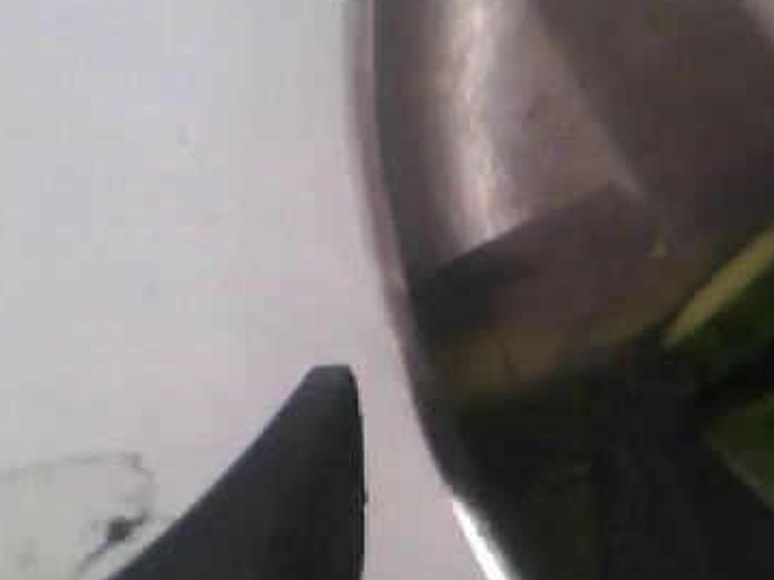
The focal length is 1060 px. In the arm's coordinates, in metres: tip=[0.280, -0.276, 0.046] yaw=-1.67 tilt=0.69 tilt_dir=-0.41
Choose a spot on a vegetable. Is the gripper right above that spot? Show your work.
Vegetable: pixel (712, 333)
Where the gripper would land: (439, 449)
Gap right in the image ~ 0.031 m
Gap up in the image ~ 0.014 m
Image right, in the arm's axes = (cos(yaw), sin(yaw)) = (cos(-1.67), sin(-1.67)) = (-0.099, -0.995)
Image up, in the arm's axes = (-sin(yaw), cos(yaw)) = (0.995, -0.099)
Move = gap right * image right + gap up * image up = 0.031 * (-0.099, -0.995) + 0.014 * (0.995, -0.099) = (0.011, -0.032) m
New position = tip + move = (0.280, -0.276) + (0.011, -0.032) = (0.291, -0.308) m
Distance to move = sqrt(0.011**2 + (-0.032)**2) = 0.034 m
Lined up (within 0.02 m)? 0.034 >= 0.02, so no
